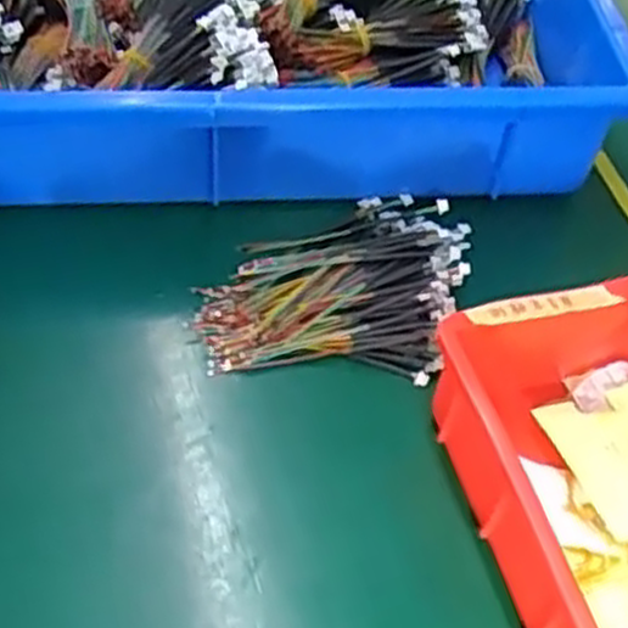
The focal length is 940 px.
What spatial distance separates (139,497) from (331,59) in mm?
288

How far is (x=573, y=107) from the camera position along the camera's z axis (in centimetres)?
48.1

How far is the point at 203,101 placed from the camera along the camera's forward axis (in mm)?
454

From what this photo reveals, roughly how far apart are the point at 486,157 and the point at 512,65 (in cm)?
12.5

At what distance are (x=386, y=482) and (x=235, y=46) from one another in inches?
9.13

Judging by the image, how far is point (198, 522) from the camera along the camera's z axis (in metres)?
0.392

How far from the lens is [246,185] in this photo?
50.8 cm

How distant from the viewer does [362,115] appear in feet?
1.541

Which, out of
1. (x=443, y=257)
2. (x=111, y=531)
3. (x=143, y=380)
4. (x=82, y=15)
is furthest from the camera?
(x=82, y=15)

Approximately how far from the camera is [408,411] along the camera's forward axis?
0.440 m

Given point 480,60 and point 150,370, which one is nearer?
point 150,370

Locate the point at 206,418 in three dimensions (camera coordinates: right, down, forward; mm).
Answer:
(-49, 47, 428)

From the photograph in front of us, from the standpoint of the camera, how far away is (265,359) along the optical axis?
0.451 meters

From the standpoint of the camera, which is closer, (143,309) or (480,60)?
(143,309)

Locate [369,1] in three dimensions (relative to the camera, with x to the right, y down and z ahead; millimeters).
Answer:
(35, -195, 590)

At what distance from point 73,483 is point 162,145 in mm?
176

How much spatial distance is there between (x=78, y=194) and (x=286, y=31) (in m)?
0.152

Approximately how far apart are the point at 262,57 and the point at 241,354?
0.158 m

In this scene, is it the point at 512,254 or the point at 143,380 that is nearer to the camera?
the point at 143,380

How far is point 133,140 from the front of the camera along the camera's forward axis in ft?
1.523

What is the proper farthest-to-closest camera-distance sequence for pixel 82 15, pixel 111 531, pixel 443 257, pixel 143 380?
1. pixel 82 15
2. pixel 443 257
3. pixel 143 380
4. pixel 111 531

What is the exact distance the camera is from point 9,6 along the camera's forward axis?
1.802ft

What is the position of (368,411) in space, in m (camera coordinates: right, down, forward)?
(0.025, 0.046, 0.439)
